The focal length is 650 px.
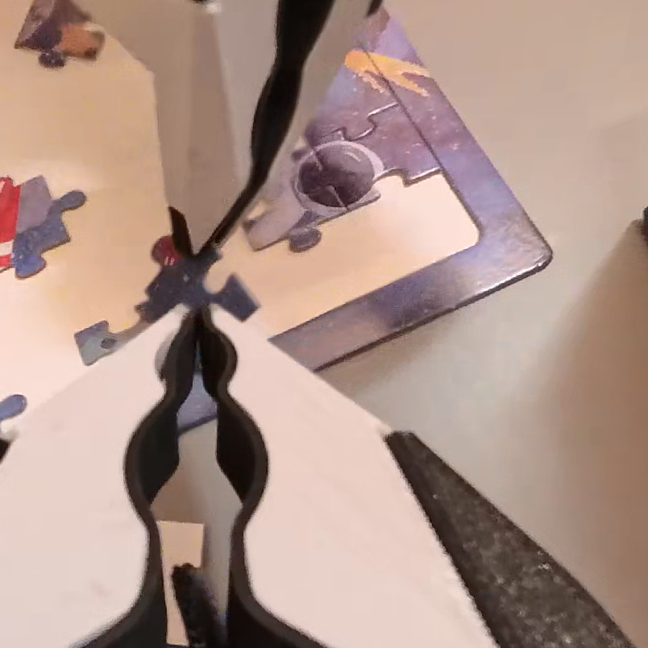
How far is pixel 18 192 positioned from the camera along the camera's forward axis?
0.207 m

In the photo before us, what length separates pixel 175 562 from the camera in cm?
16.8

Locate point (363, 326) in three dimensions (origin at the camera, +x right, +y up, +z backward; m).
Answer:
(0.009, -0.002, -0.197)

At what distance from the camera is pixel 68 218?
20.5cm

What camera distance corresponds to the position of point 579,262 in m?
0.208

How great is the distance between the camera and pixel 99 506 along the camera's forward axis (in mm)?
78

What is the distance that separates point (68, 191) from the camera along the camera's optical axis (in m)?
0.209

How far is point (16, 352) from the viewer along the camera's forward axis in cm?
18.7

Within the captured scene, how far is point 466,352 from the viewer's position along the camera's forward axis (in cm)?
19.6

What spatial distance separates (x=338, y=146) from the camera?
219 mm
